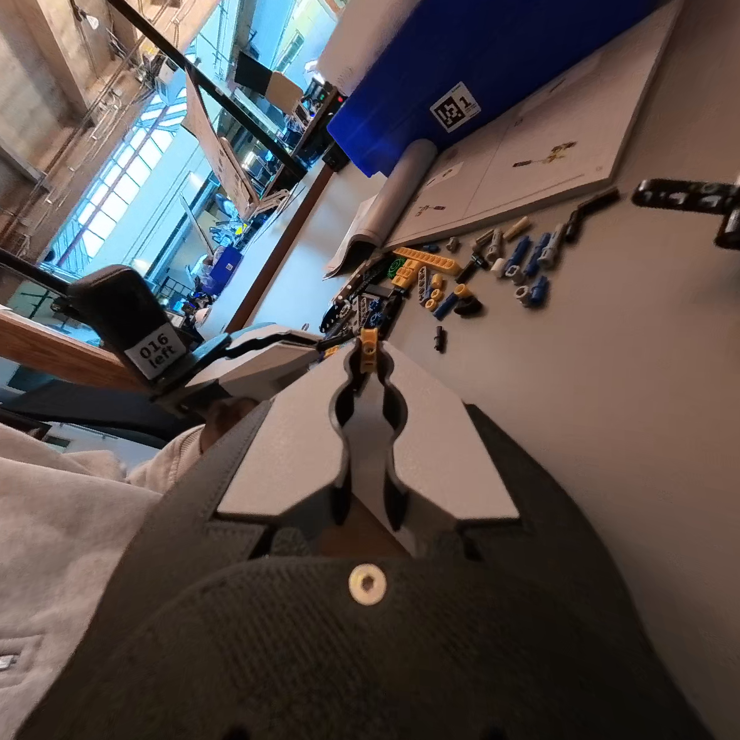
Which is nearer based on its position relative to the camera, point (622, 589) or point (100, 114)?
point (622, 589)

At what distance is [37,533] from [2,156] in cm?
600.8

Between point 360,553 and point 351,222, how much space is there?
1.484ft

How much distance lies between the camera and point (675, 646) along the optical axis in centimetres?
7.5

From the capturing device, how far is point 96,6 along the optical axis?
12.282 ft

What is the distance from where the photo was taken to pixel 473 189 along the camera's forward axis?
239 mm

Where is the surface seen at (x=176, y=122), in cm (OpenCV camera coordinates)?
(-306.9, -392.6, 493.0)

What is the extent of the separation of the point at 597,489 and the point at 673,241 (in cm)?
9.9

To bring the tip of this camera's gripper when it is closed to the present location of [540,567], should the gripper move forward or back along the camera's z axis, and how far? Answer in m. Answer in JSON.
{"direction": "back", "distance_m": 0.097}

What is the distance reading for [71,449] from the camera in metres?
3.221

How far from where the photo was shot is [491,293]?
18.0 cm

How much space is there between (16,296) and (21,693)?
6494 millimetres

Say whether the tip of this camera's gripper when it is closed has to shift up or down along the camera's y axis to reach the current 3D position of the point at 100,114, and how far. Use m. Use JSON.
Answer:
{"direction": "up", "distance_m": 3.675}

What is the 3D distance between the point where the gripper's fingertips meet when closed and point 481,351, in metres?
0.061

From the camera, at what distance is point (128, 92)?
459.7 centimetres

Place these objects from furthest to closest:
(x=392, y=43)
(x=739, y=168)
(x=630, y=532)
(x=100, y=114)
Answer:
(x=100, y=114)
(x=392, y=43)
(x=739, y=168)
(x=630, y=532)

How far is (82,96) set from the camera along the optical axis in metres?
3.996

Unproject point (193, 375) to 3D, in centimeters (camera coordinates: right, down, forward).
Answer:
(-12.7, 0.4, 22.4)

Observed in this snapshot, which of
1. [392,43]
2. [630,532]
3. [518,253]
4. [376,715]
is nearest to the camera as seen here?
[376,715]

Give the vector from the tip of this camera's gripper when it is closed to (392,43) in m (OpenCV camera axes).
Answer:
(0.018, -0.244, 0.093)

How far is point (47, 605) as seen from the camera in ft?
0.571

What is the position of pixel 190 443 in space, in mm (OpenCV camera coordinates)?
(-178, 73, 308)

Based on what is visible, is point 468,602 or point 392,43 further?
point 392,43

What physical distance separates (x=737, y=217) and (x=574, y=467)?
0.289 ft

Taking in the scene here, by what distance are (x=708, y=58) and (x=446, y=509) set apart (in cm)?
23.7

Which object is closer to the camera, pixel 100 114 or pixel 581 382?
pixel 581 382

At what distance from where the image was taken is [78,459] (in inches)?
12.35
